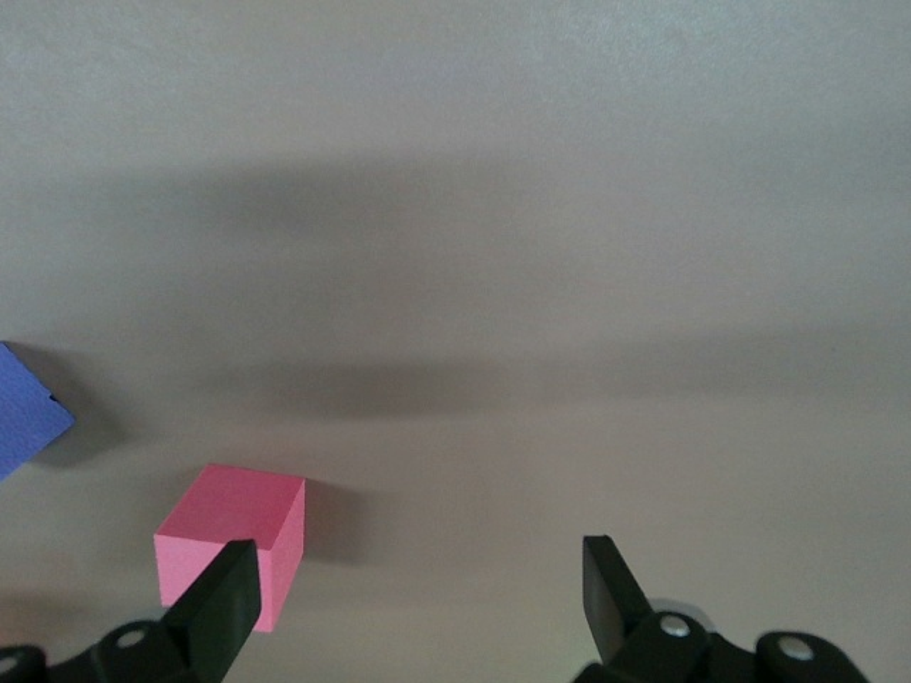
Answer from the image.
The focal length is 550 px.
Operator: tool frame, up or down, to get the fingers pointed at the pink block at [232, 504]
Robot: down
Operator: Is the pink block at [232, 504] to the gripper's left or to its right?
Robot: left
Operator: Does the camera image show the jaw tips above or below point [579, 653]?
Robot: above
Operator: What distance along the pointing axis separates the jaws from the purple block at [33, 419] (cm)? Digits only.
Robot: 13.4
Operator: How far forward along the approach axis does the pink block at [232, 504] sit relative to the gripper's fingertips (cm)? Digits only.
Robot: 13.3
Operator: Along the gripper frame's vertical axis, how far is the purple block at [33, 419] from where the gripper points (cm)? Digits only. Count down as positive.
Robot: -0.4
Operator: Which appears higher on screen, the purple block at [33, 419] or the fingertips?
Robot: the purple block at [33, 419]
